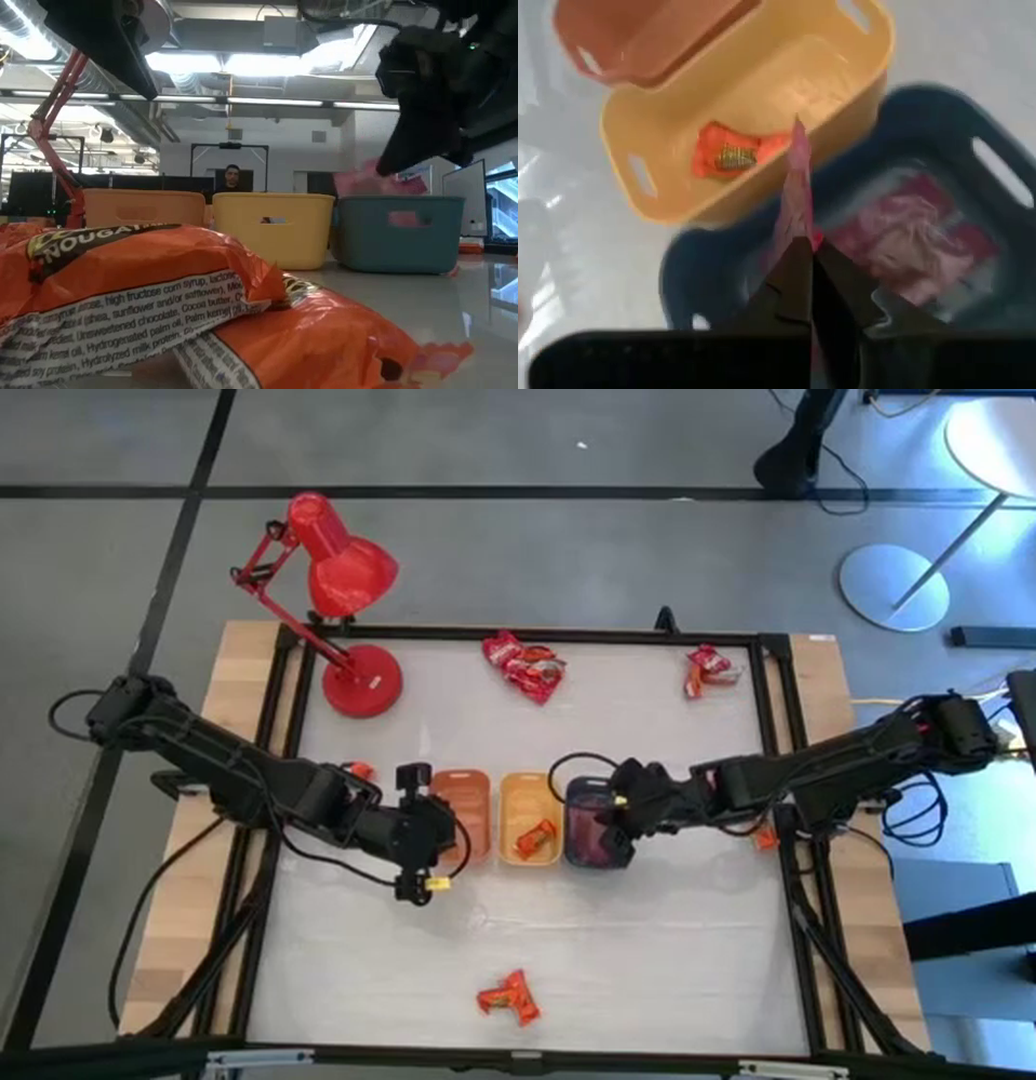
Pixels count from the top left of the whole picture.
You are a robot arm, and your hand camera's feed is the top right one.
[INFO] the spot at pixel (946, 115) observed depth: 14.7cm.
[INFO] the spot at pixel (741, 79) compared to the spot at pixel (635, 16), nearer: The spot at pixel (741, 79).
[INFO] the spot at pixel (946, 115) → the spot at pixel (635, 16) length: 25.9cm.
